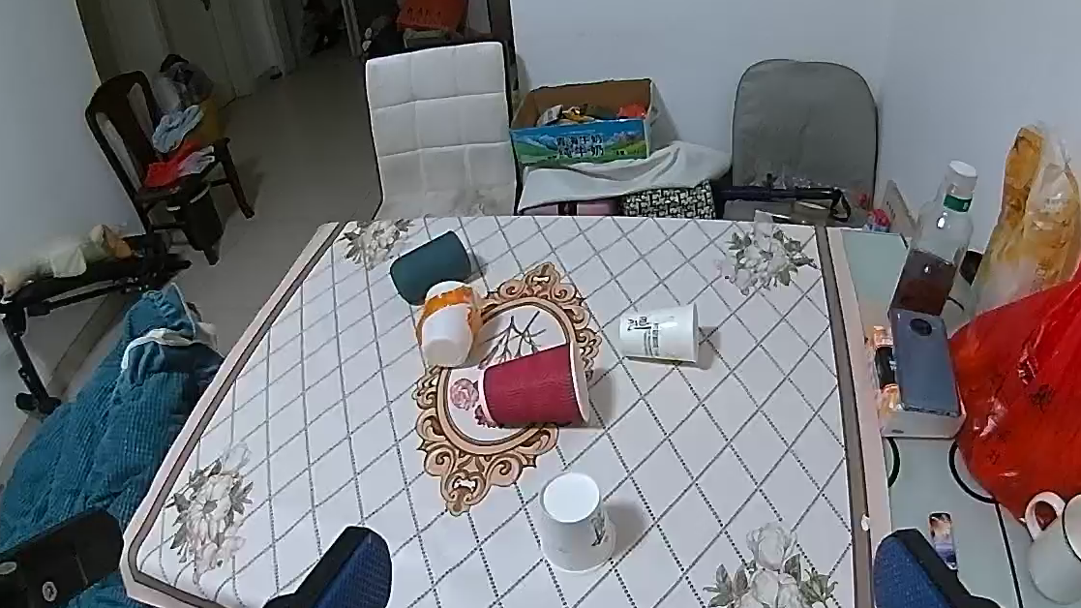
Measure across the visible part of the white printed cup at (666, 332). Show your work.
Physical span ≈ 9.4 cm
Edges: (617, 332), (698, 332)
Span in pixels = 698 - 617 = 81 px
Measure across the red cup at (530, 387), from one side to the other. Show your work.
Physical span ≈ 7.5 cm
Edges: (523, 355), (538, 424)
Span in pixels = sqrt((538 - 523)^2 + (424 - 355)^2) = 71 px
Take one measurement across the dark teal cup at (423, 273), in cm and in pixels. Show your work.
Physical span ≈ 11.6 cm
Edges: (395, 288), (468, 251)
Span in pixels = sqrt((468 - 395)^2 + (288 - 251)^2) = 82 px
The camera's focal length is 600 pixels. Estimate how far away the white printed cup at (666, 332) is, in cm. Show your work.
Distance = focal length * physical span / span in pixels = 600 * 9.4 / 81 = 69.6 cm
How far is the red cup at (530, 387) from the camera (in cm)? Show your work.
Distance = focal length * physical span / span in pixels = 600 * 7.5 / 71 = 63.4 cm
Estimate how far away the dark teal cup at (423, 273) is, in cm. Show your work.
Distance = focal length * physical span / span in pixels = 600 * 11.6 / 82 = 84.9 cm
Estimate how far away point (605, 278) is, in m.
0.841
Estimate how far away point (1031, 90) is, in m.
0.656
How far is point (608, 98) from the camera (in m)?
1.492
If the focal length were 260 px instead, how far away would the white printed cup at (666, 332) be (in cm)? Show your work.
Distance = focal length * physical span / span in pixels = 260 * 9.4 / 81 = 30.2 cm
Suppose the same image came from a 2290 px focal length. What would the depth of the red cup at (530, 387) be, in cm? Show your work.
Distance = focal length * physical span / span in pixels = 2290 * 7.5 / 71 = 241.9 cm
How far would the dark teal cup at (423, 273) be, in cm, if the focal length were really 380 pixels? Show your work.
Distance = focal length * physical span / span in pixels = 380 * 11.6 / 82 = 53.8 cm
